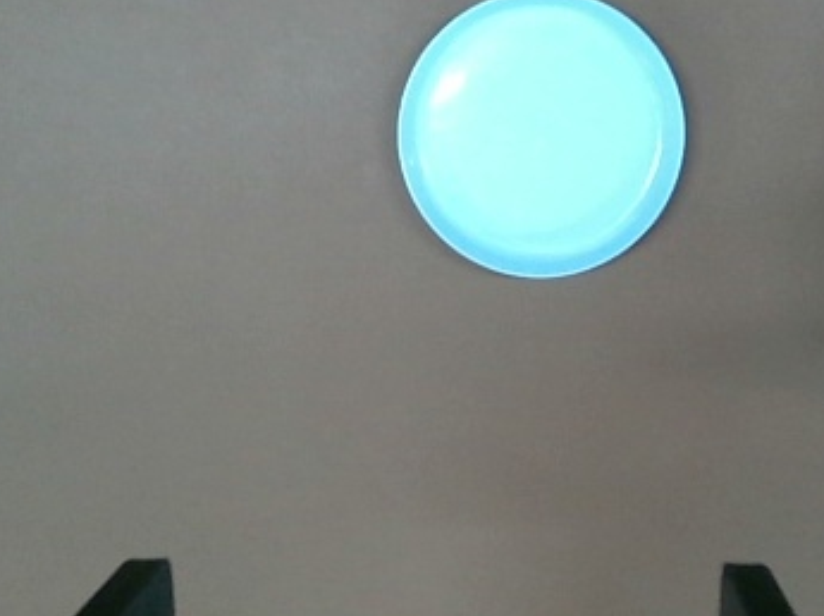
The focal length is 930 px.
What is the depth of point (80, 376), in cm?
66.2
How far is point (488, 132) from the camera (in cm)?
61.3
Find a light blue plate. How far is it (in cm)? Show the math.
Pixel: (540, 134)
Opposite edges: (400, 133), (684, 133)
Size in the image = 684 − 400 = 284 px
Actual size ≈ 18.5 cm
Depth = focal length × actual size / size in the image = 930 × 18.5 / 284 = 60.6 cm
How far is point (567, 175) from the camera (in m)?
0.615
